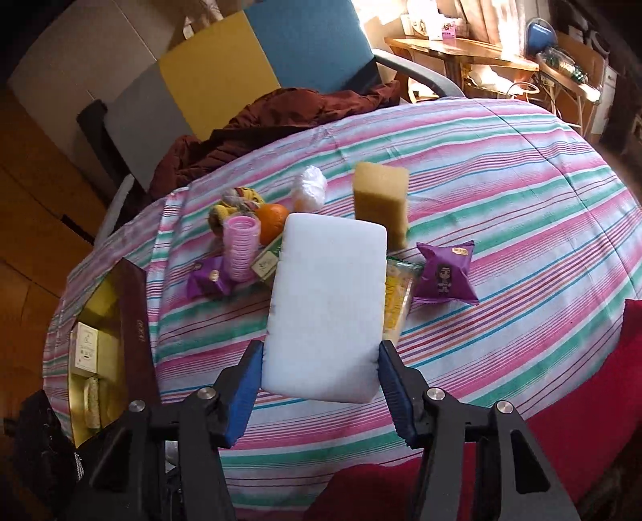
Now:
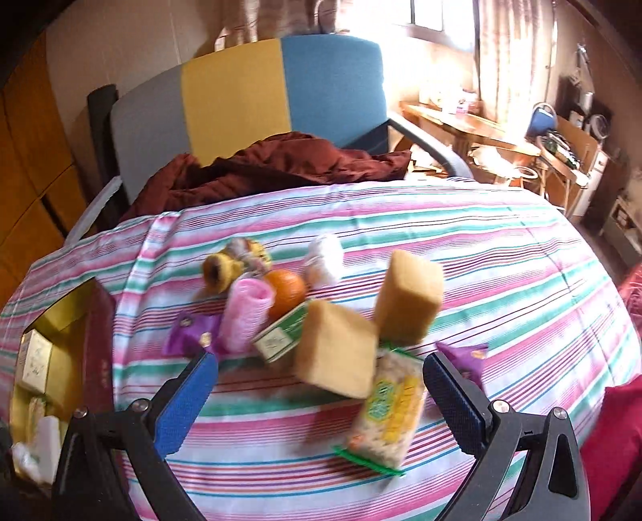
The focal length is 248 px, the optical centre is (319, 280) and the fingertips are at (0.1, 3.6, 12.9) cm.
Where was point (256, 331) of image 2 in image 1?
[252, 257]
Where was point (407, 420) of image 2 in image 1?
[388, 319]
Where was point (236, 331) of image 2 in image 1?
[234, 261]
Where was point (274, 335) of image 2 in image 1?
[265, 258]
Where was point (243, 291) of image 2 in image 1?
[232, 227]
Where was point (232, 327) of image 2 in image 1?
[230, 258]
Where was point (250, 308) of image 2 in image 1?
[239, 238]
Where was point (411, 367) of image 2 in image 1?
[391, 267]
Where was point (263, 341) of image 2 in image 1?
[257, 264]
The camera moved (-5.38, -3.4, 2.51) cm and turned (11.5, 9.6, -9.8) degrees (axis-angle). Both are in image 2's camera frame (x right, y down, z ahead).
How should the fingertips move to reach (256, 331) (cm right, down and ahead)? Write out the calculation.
Match in image 1: (252, 257)
Lens distortion: small
With the camera's turn undone = (252, 257) rotated by (-11.5, -9.6, 9.8) degrees = (206, 291)
Shift in x = 206 - 256 = -50 px
Pixels from centre = 206 - 319 = -113 px
Depth = (focal length · move right - pixels from centre · move ahead) / shift = (248 · (-5.38) - (-113) · 2.51) / (-50) = (-1334.24 - (-283.63)) / (-50) = -1050.61 / (-50) = 21.0 cm
Right of the camera ≈ -5.6 cm
Down from the camera ≈ 4.4 cm
From the fingertips = (right, down, depth) - fingertips = (-5.6, 4.4, 21.0) - (0.1, 3.6, 12.9) = (-5.7, 0.8, 8.1) cm
Between the fingers? no
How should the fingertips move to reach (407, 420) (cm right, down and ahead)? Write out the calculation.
Match in image 1: (388, 319)
Lens distortion: too large to triangulate
Estimated depth ≈ 16.0 cm
Right of the camera ≈ 6.8 cm
Down from the camera ≈ 10.8 cm
From the fingertips = (right, down, depth) - fingertips = (6.8, 10.8, 16.0) - (0.1, 3.6, 12.9) = (6.7, 7.2, 3.1) cm
Between the fingers? no
